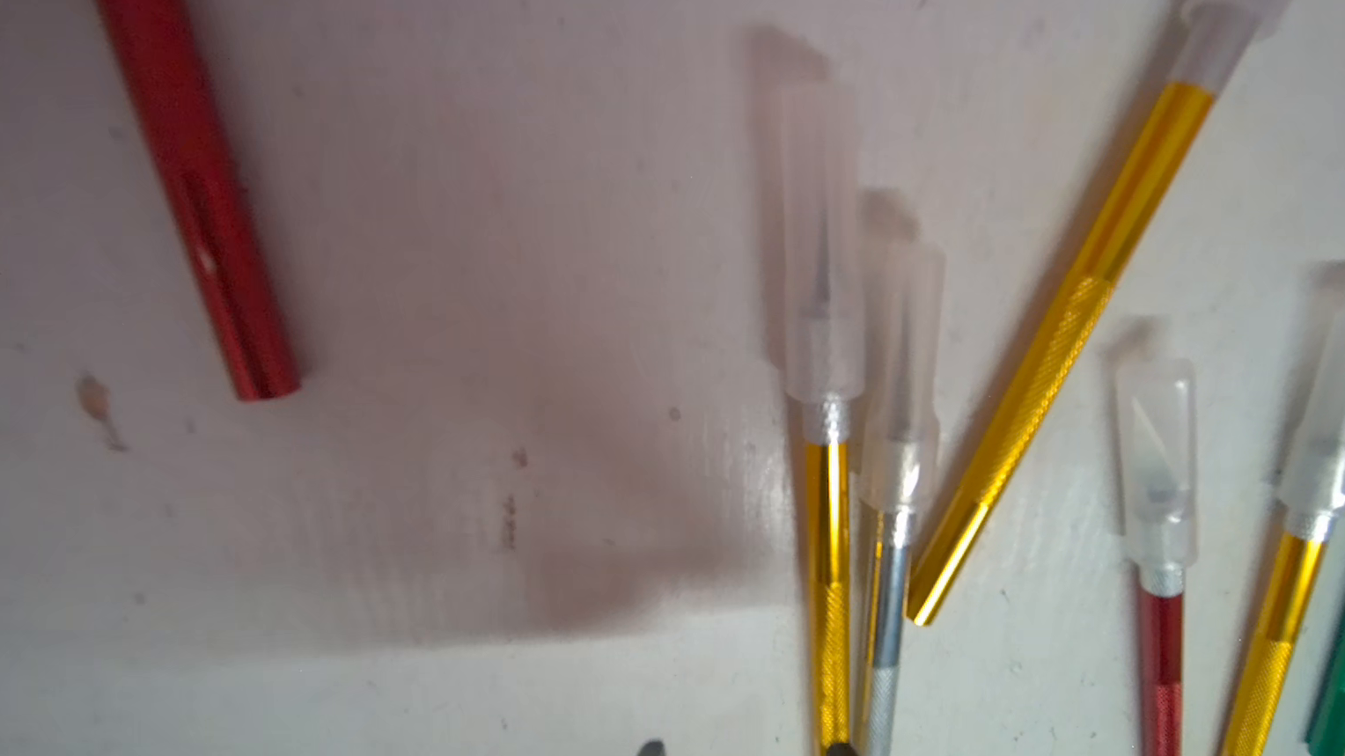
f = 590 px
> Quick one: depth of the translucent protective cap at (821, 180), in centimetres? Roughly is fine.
9 centimetres
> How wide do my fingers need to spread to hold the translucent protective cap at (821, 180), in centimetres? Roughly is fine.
1 centimetre
